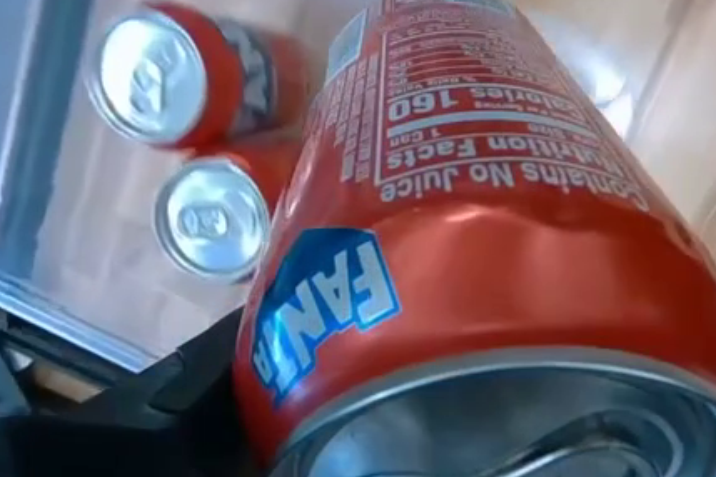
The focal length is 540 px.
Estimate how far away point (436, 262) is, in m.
0.061
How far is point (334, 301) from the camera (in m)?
0.063
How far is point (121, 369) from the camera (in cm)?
38.9
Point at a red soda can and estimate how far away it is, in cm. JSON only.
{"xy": [199, 82], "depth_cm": 22.5}
